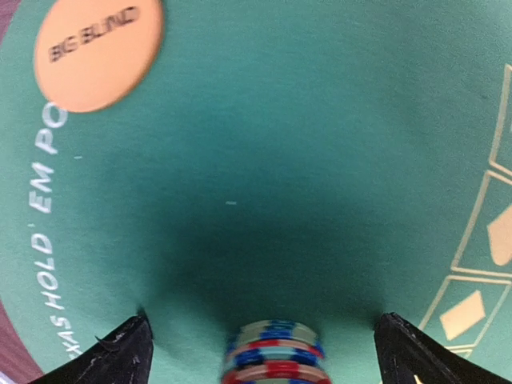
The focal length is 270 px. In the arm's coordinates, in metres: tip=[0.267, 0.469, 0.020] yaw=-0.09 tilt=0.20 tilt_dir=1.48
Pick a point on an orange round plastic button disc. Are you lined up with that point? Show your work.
Orange round plastic button disc: pixel (97, 46)
Where the gripper would land: (264, 335)
Offset right in the picture ≈ -0.050 m
Offset up in the picture ≈ 0.103 m
Picture right, in the arm's axes = (cos(yaw), sin(yaw)) = (cos(-0.09), sin(-0.09)) = (0.996, -0.090)
Picture up, in the arm's axes = (-sin(yaw), cos(yaw)) = (0.090, 0.996)
Move = offset right · picture right + offset up · picture up = -0.050 · (0.996, -0.090) + 0.103 · (0.090, 0.996) = (-0.041, 0.107) m
Goal = tip + move = (0.267, 0.469) + (-0.041, 0.107) = (0.226, 0.576) m
Length of the move = √((-0.041)² + 0.107²) = 0.115 m
Lined up (within 0.02 m)? 0.115 ≥ 0.02, so no
